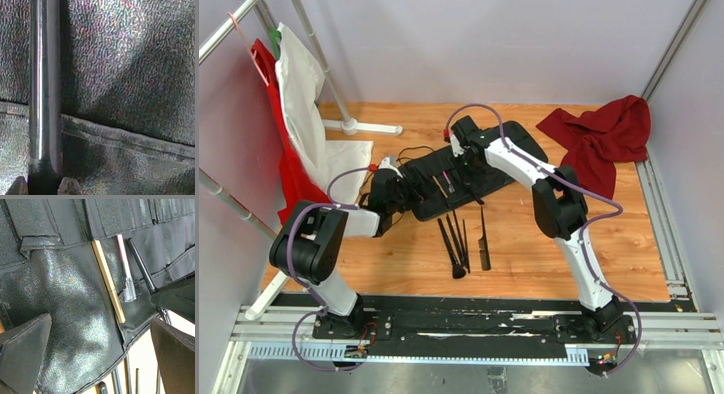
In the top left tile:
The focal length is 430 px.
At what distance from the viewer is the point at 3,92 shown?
14.3cm

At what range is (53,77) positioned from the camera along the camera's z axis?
0.13 metres

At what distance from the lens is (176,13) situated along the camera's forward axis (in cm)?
12.9

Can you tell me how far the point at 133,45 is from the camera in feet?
0.44

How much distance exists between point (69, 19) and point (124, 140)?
4.4cm

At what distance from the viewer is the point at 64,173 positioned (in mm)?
151

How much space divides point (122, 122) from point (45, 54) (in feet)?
0.12

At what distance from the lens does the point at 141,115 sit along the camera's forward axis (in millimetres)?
142

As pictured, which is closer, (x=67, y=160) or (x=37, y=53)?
(x=37, y=53)

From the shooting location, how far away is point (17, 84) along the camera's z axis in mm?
141

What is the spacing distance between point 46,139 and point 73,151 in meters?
0.02

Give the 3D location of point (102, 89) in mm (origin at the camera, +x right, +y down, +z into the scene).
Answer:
(1, -3, 140)

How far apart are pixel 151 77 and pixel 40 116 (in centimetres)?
3.7

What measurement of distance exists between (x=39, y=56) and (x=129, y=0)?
3.1cm

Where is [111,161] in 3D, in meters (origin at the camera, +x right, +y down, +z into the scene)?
(0.004, 0.022, 0.147)

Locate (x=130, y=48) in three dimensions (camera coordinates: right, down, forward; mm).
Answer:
(10, -15, 134)

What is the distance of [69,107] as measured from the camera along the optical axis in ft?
0.47

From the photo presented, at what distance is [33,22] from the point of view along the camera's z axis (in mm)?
126

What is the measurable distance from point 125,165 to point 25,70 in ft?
0.15

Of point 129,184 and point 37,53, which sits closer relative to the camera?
point 37,53
